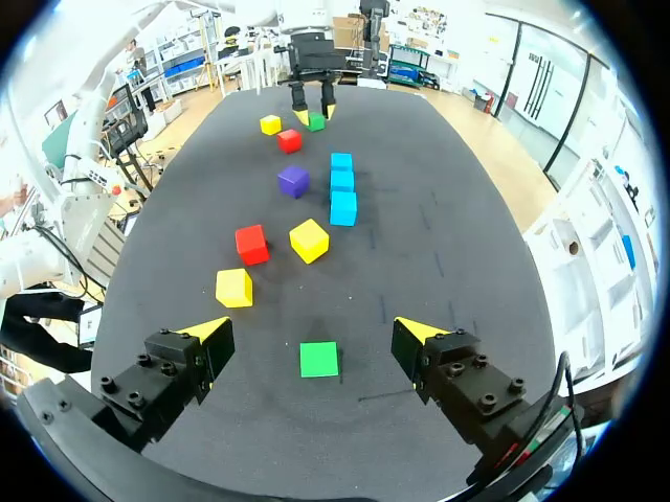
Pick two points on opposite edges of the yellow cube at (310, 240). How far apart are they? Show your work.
Actual size: about 4.1 cm
Opposite edges: (297, 226), (322, 254)
Size in pixels = sqrt((322 - 297)^2 + (254 - 226)^2) = 38 px
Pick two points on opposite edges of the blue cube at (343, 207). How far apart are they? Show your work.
Actual size: about 4.1 cm
Opposite edges: (343, 191), (343, 225)
Size in pixels = 225 - 191 = 34 px
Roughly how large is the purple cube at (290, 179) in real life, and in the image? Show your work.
Actual size: about 4.4 cm
Opposite edges: (278, 174), (308, 187)
Size in pixels = sqrt((308 - 278)^2 + (187 - 174)^2) = 33 px
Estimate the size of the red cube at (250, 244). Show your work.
Actual size: about 4.3 cm
Opposite edges: (246, 227), (256, 264)
Size in pixels = sqrt((256 - 246)^2 + (264 - 227)^2) = 38 px
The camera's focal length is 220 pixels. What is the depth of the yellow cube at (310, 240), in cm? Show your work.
Distance from the camera = focal length * actual size / size in pixels = 220 * 4.1 / 38 = 23.7 cm
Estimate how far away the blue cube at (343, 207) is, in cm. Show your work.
Distance from the camera = focal length * actual size / size in pixels = 220 * 4.1 / 34 = 26.5 cm
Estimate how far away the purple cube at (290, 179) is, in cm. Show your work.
Distance from the camera = focal length * actual size / size in pixels = 220 * 4.4 / 33 = 29.3 cm
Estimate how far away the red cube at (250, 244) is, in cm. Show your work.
Distance from the camera = focal length * actual size / size in pixels = 220 * 4.3 / 38 = 24.9 cm
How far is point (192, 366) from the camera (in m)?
0.059
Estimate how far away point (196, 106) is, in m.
2.496
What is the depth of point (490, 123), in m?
2.455
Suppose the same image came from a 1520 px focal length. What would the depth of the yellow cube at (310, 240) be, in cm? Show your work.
Distance from the camera = focal length * actual size / size in pixels = 1520 * 4.1 / 38 = 164.0 cm
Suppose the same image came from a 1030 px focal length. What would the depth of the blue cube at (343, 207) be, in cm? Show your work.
Distance from the camera = focal length * actual size / size in pixels = 1030 * 4.1 / 34 = 124.2 cm
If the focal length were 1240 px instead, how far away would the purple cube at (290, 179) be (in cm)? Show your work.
Distance from the camera = focal length * actual size / size in pixels = 1240 * 4.4 / 33 = 165.3 cm
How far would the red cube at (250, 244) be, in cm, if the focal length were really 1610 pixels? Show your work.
Distance from the camera = focal length * actual size / size in pixels = 1610 * 4.3 / 38 = 182.2 cm
